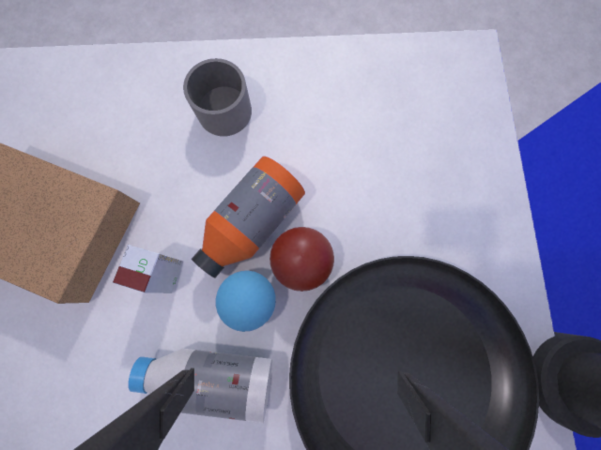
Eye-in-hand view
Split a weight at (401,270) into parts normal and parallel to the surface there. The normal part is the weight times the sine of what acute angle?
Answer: 57°.
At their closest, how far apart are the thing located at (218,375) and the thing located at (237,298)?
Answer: 2.2 centimeters.
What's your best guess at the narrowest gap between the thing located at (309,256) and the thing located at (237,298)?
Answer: 0.7 centimeters.
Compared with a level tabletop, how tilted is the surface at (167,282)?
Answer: 90°.
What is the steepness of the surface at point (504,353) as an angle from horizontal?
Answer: 31°.
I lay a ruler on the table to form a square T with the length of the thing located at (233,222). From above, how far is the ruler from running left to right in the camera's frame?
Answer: 37°.
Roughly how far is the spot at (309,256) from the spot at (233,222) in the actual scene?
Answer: 7.6 centimeters.
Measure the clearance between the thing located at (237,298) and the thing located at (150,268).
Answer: 5.1 centimeters.
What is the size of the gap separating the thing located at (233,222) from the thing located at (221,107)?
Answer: 5.4 centimeters.
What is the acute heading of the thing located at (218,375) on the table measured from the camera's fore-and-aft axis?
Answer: 85°.
